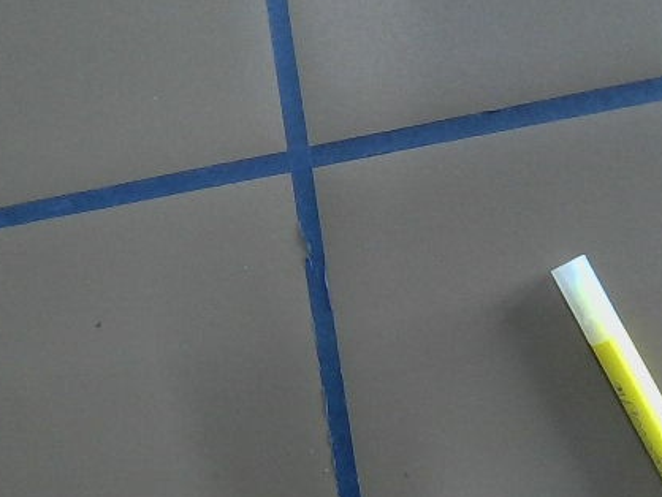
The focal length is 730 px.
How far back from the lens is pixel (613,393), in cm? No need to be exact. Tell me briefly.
The range from the camera to pixel (613,393) is 30 cm.
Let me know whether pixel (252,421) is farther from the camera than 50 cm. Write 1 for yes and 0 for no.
0
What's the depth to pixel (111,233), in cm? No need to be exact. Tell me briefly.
Looking through the camera, pixel (111,233) is about 36 cm away.
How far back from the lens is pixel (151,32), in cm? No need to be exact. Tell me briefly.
Pixel (151,32) is at a depth of 36 cm.
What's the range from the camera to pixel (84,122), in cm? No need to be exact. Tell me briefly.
Pixel (84,122) appears at a camera distance of 37 cm.
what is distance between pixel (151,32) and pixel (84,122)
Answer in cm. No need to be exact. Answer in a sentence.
Measured point to point, pixel (151,32) and pixel (84,122) are 5 cm apart.
